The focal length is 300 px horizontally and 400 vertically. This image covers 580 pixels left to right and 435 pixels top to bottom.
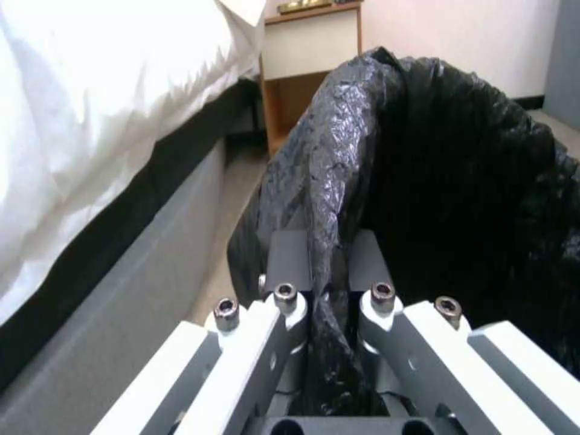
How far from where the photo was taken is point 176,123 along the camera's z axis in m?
0.629

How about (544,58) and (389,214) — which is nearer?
(389,214)

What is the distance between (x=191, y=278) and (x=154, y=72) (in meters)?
0.355

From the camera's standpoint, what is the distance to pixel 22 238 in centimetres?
29.1

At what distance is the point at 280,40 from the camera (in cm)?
112.4

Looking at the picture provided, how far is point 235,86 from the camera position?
1.107 metres

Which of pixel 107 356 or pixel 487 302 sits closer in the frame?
pixel 487 302

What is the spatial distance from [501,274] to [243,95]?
45.32 inches

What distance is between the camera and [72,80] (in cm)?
36.1

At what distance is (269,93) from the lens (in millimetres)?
1260

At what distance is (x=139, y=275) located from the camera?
0.529 m

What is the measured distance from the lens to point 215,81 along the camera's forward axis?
2.667ft

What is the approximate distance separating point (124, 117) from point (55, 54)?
104 mm

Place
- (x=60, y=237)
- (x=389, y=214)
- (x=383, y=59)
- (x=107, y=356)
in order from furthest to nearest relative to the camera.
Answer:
(x=107, y=356), (x=60, y=237), (x=389, y=214), (x=383, y=59)

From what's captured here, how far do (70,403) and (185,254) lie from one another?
0.313m

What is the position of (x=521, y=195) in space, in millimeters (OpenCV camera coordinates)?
(153, -13, 195)

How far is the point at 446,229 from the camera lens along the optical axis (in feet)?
0.668

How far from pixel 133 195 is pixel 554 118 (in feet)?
5.236

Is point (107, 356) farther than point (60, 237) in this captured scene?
Yes

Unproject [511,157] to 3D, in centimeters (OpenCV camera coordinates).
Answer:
(13.9, -3.1, 18.5)

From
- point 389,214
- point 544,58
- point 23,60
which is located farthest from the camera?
point 544,58

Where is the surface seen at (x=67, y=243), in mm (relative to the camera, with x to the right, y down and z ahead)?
(-282, 21, 372)

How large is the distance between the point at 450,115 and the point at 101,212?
490mm
